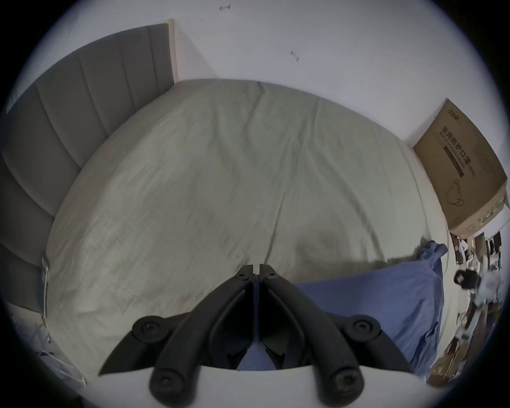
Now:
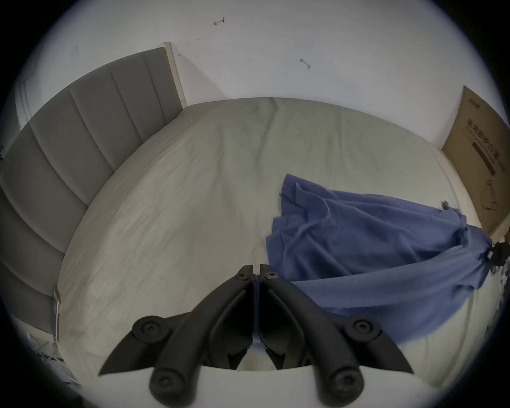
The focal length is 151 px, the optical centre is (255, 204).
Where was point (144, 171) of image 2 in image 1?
[143, 133]
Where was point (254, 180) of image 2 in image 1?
[242, 143]
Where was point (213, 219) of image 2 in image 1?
[211, 167]
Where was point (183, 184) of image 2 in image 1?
[184, 143]
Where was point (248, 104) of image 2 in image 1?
[238, 85]
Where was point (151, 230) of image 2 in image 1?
[156, 177]
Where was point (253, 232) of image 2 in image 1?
[242, 176]
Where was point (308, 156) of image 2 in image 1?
[285, 131]
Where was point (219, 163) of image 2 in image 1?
[214, 129]
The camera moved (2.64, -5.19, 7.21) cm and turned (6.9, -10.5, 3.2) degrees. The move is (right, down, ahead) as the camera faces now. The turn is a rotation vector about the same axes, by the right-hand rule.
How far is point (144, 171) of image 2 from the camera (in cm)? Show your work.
Same point in image 1: (143, 133)
Lens distortion: too large to triangulate
Estimated depth: about 30.3 cm
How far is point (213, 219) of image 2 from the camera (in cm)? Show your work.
Same point in image 1: (211, 167)
Lens distortion: small
With the camera's turn undone = (211, 167) rotated by (-6.9, 10.5, -3.2) degrees = (239, 188)
Disparity in y = 188 - 219 = -31 px
Pixels from centre = 188 - 204 = -16 px
Depth = (focal length * move down - pixels from centre * move ahead) / disparity = (151 * (-5.19) - (-16) * 7.21) / (-31) = (-783.69 - (-115.36)) / (-31) = -668.33 / (-31) = 21.6 cm
